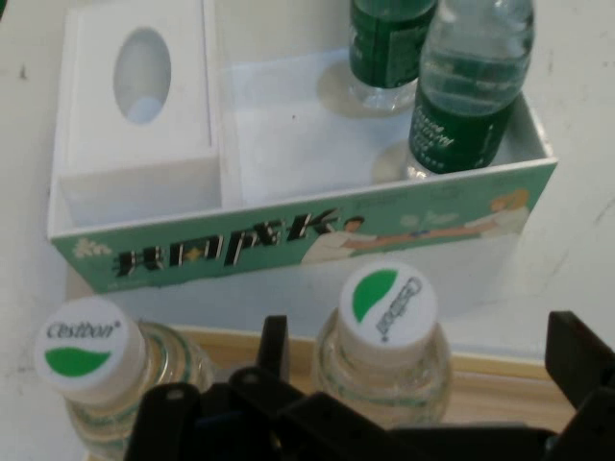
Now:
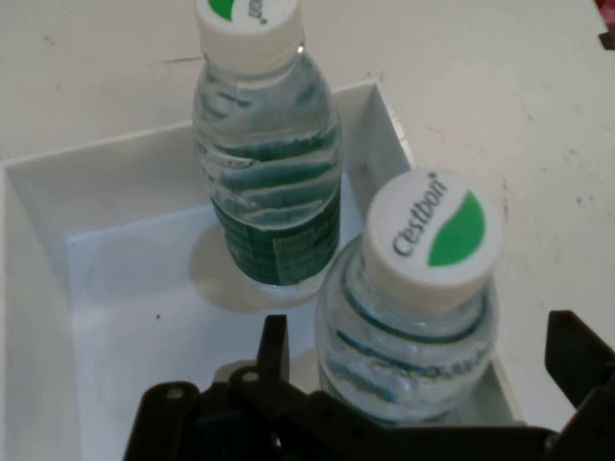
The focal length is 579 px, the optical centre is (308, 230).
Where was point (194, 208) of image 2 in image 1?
[321, 54]
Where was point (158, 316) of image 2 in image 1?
[293, 116]
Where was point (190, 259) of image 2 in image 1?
[317, 85]
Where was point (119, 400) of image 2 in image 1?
[268, 161]
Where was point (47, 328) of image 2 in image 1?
[230, 103]
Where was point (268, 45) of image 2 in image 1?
out of view
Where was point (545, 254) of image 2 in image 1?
[577, 95]
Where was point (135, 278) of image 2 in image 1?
[278, 93]
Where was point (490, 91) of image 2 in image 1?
out of view
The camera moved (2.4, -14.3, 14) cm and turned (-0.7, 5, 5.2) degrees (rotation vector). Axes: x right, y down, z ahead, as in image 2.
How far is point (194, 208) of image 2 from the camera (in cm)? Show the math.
Same point in image 1: (321, 54)
Lens distortion: small
Corrected for the turn = (321, 54) rotated by (0.7, -5, -5.2) degrees = (254, 48)
Parallax in y = 48 - 208 = -160 px
Pixels from centre = 48 - 230 = -182 px
Depth = (focal length * move down - pixels from centre * move ahead) / parallax = (579 * (-14.3) - (-182) * 14) / (-160) = (-8279.7 - (-2548)) / (-160) = -5731.7 / (-160) = 35.8 cm
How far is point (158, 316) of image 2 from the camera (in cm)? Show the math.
Same point in image 1: (293, 116)
Lens distortion: small
Corrected for the turn = (293, 116) rotated by (0.7, -5, -5.2) degrees = (231, 112)
Parallax in y = 112 - 316 = -204 px
Pixels from centre = 112 - 230 = -118 px
Depth = (focal length * move down - pixels from centre * move ahead) / parallax = (579 * (-14.3) - (-118) * 14) / (-204) = (-8279.7 - (-1652)) / (-204) = -6627.7 / (-204) = 32.5 cm
